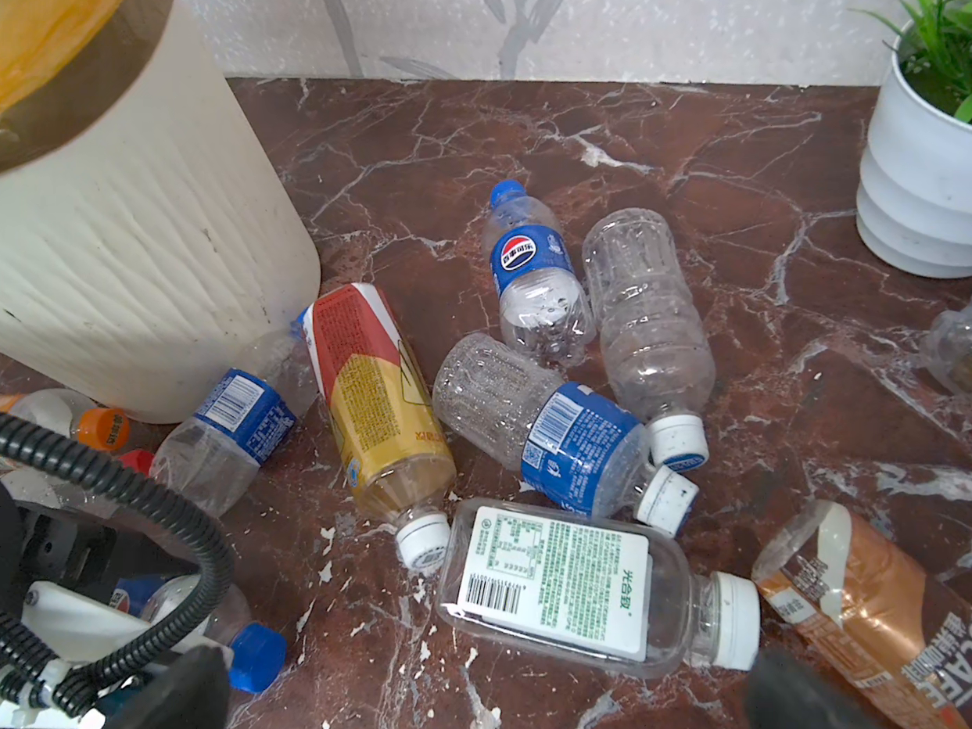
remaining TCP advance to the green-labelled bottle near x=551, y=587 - 0.13 meters
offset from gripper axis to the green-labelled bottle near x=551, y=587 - right by 0.04 meters / down by 0.13 meters
